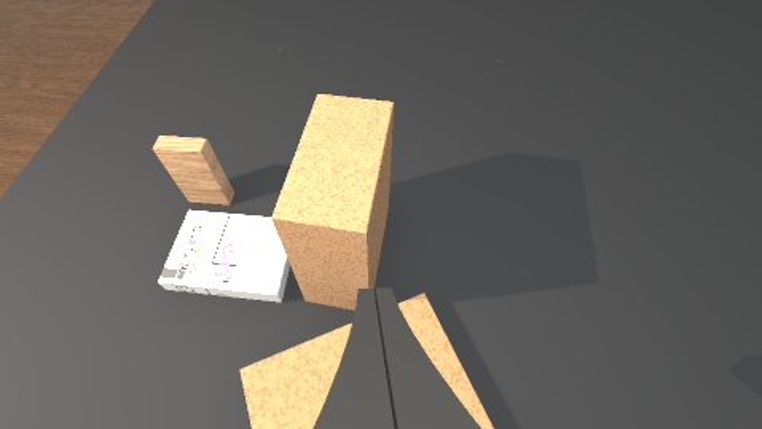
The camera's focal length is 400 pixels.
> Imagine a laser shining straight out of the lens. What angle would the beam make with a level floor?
59°
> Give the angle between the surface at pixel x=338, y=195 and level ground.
0°
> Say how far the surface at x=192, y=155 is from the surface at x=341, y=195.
173 mm
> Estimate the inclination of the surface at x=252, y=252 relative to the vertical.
90°
